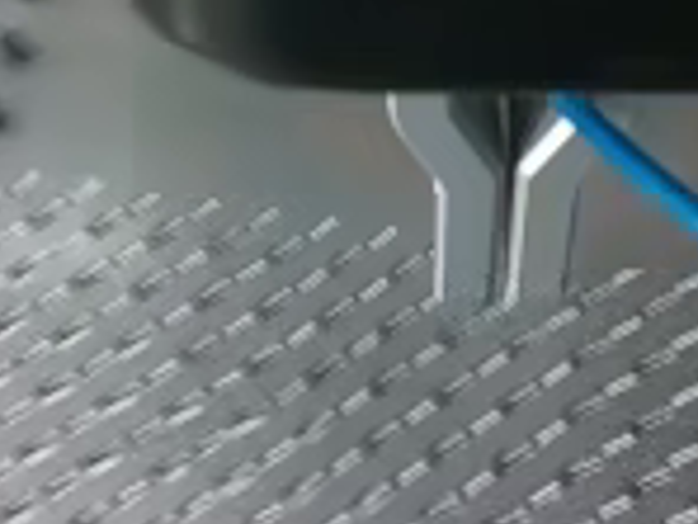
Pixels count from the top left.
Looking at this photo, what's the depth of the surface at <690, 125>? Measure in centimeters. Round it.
49 cm
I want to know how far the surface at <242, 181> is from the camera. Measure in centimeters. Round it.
48 cm
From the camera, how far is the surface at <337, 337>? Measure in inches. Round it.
18 in
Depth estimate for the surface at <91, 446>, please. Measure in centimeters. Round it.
43 cm
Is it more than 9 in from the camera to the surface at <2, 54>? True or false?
True
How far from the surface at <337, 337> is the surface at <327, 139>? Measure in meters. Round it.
0.08 m
